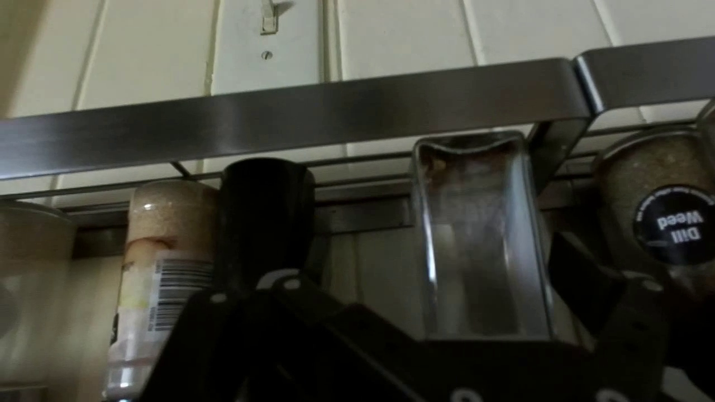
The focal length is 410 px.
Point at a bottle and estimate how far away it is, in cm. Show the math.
Position in the image: (481, 240)
Edges: (422, 244), (537, 233)
Size in pixels = sqrt((537 - 422)^2 + (244 - 233)^2) = 116 px
Real size ≈ 4.0 cm
Distance = focal length * real size / size in pixels = 410 * 4.0 / 116 = 14.1 cm
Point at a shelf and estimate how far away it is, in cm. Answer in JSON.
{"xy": [290, 122], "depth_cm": 14.1}
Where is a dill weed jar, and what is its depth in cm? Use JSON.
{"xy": [664, 178], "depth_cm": 16.7}
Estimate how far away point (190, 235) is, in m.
0.171
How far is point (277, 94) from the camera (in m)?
0.145
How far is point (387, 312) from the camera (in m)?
0.200
